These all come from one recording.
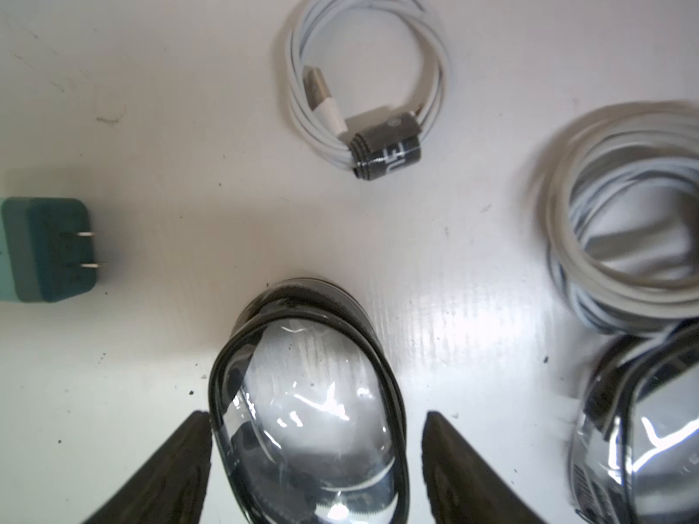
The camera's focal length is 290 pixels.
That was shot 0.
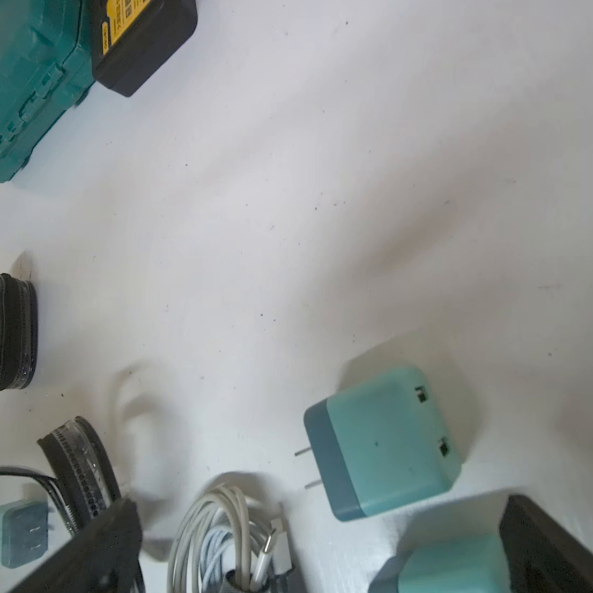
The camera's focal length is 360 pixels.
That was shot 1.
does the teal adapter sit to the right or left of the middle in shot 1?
right
